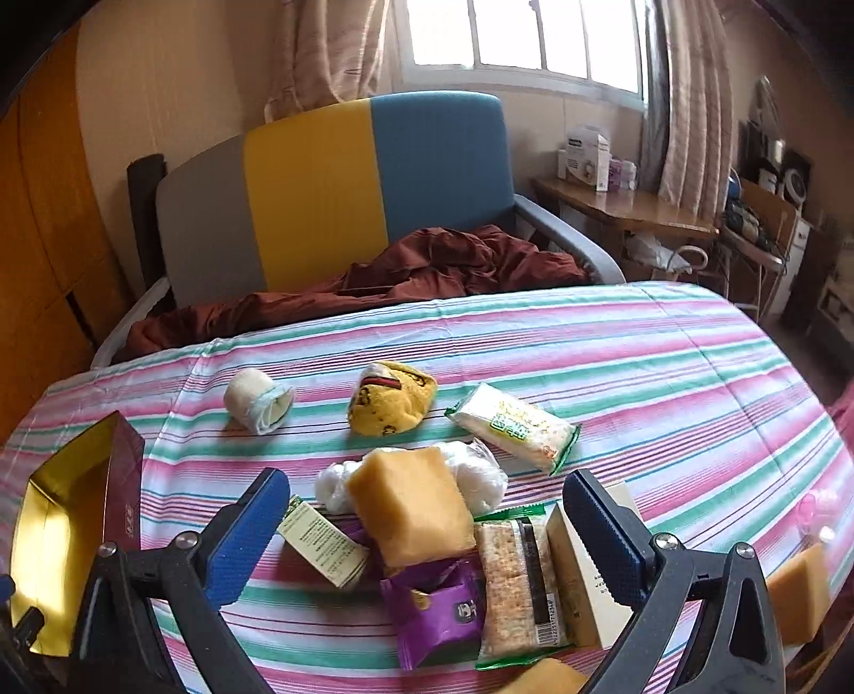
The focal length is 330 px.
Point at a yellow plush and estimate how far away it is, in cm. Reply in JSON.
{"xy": [389, 403], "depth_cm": 25.5}
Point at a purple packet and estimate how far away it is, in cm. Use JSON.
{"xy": [435, 614], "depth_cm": 14.5}
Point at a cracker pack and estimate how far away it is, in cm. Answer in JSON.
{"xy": [512, 577], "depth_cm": 15.3}
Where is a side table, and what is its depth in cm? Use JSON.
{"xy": [624, 209], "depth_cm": 65.2}
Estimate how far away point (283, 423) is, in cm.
30.0
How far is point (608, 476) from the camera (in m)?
0.221
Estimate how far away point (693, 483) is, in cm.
19.5
